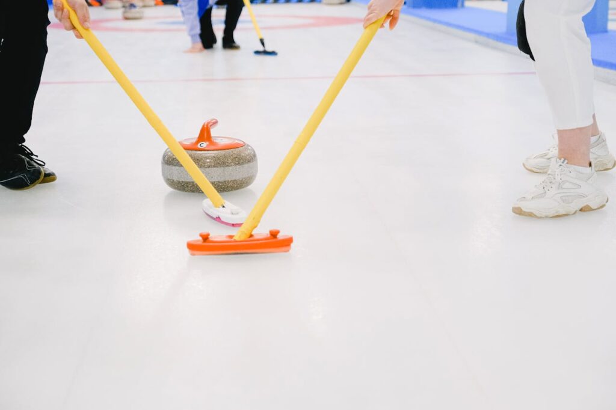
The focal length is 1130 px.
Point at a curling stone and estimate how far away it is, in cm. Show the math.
Position in the image: (212, 162)
Opposite edges: (163, 165), (255, 160)
Size in the image = sqrt((255 - 163)^2 + (165 - 160)^2) = 92 px
Physical size ≈ 27.8 cm
Distance from the camera = focal length * physical size / size in the image = 1130 * 27.8 / 92 = 341.5 cm
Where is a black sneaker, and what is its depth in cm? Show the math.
Position in the image: (38, 162)
Opposite edges: (20, 145), (54, 180)
Size in the image = sqrt((54 - 20)^2 + (180 - 145)^2) = 49 px
Physical size ≈ 15.6 cm
Distance from the camera = focal length * physical size / size in the image = 1130 * 15.6 / 49 = 359.8 cm
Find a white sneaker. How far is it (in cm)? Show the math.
Position in the image: (562, 193)
Opposite edges: (513, 206), (594, 185)
Size in the image = sqrt((594 - 513)^2 + (206 - 185)^2) = 84 px
Physical size ≈ 24.0 cm
Distance from the camera = focal length * physical size / size in the image = 1130 * 24.0 / 84 = 322.9 cm
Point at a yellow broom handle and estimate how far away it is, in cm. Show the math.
Position in the image: (307, 131)
Opposite edges: (239, 238), (383, 17)
Size in the image = sqrt((383 - 239)^2 + (238 - 17)^2) = 264 px
Physical size ≈ 69.6 cm
Distance from the camera = focal length * physical size / size in the image = 1130 * 69.6 / 264 = 297.9 cm
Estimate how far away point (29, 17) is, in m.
3.458
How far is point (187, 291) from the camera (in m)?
2.750
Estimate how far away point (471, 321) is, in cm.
259.4
